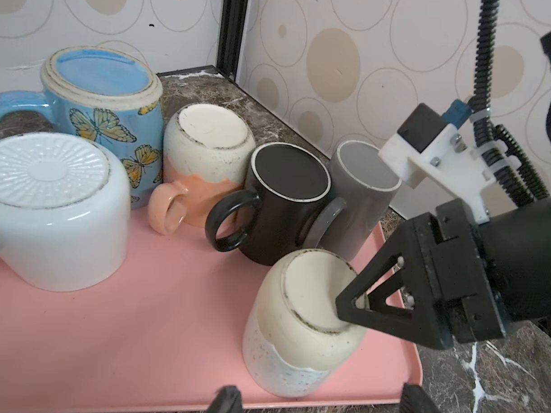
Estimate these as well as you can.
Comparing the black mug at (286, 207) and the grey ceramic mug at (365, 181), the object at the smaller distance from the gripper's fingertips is the black mug.
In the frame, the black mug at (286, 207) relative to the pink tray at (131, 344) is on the right.
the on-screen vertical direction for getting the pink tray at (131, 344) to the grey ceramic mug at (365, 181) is up
